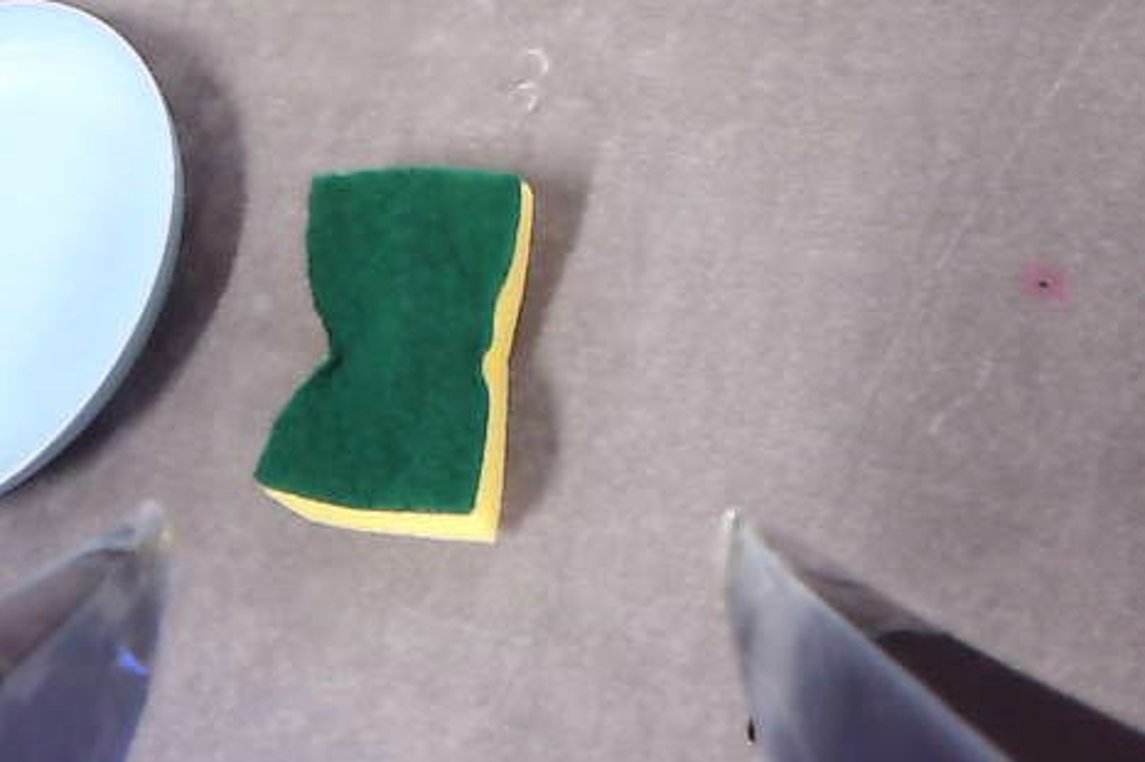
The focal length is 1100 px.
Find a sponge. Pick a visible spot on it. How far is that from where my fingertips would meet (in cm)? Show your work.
Where the fingertips would meet: pixel (448, 542), depth: about 13.4 cm
Sponge: pixel (389, 443), depth: about 29.5 cm
Ahead = object depth - fingertip depth = 29.5 - 13.4 = 16.1 cm
Right of the fingertips: about -1.6 cm
Down from the fingertips: about 0.5 cm
Straight-line distance = sqrt(ahead^2 + right^2 + down^2) = sqrt(16.1^2 + (-1.6)^2 + 0.5^2) = 16.2 cm
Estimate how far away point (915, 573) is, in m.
0.269
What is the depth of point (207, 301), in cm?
37.2
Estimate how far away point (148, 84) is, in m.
0.379
